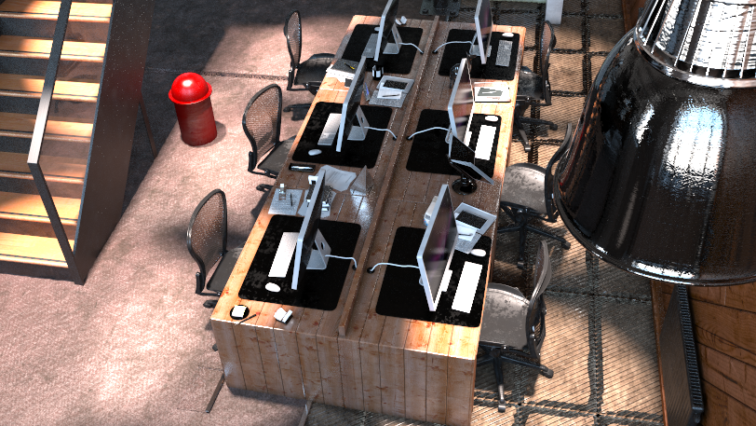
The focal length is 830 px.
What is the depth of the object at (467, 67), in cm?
727.2
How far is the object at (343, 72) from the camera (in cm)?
763.7
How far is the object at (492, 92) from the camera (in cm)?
722.9
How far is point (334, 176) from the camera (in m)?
6.48
